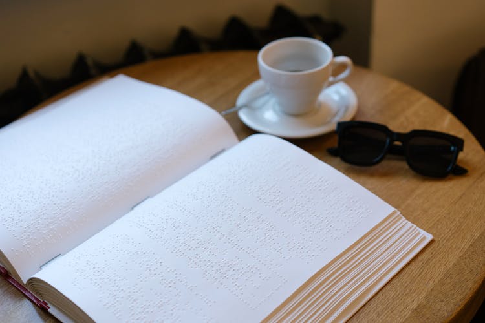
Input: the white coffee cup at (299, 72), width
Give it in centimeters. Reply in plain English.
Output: To fit around the white coffee cup at (299, 72), the fingers should spread 9.1 centimeters.
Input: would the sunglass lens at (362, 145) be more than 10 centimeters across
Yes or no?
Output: No.
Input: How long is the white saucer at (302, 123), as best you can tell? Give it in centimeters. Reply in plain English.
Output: In the real world, the longest dimension of the white saucer at (302, 123) is about 14.3 centimeters.
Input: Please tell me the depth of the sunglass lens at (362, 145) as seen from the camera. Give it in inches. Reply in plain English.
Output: The depth of the sunglass lens at (362, 145) is 35.4 inches.
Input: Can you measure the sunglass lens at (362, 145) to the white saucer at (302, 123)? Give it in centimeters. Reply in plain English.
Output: The distance from the sunglass lens at (362, 145) to the white saucer at (302, 123) is 8.3 centimeters.
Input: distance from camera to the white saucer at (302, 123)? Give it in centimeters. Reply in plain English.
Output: Seen from the camera, the white saucer at (302, 123) lies at a depth of 94.3 centimeters.
